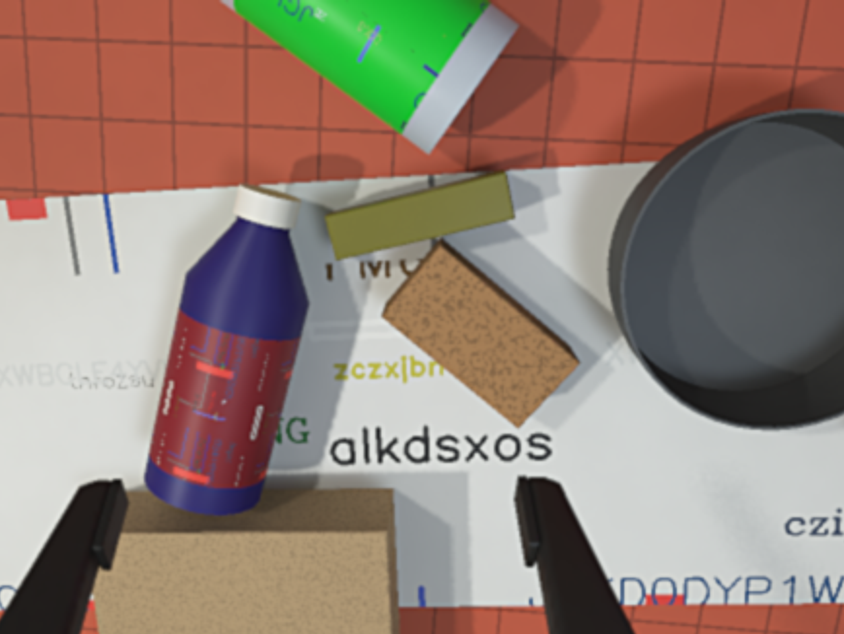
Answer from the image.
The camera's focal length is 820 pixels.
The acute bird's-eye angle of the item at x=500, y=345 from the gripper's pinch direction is 40°.
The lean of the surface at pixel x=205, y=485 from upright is 78°.
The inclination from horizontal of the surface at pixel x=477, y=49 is 22°.
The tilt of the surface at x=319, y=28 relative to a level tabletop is 33°.
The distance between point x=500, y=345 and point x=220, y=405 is 13.6 cm.
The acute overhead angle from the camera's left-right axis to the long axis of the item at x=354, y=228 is 13°.
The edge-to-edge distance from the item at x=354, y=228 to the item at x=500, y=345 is 0.3 cm.
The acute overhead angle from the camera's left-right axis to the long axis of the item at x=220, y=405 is 74°.
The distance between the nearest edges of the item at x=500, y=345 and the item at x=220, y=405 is 3.6 cm.
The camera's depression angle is 78°.
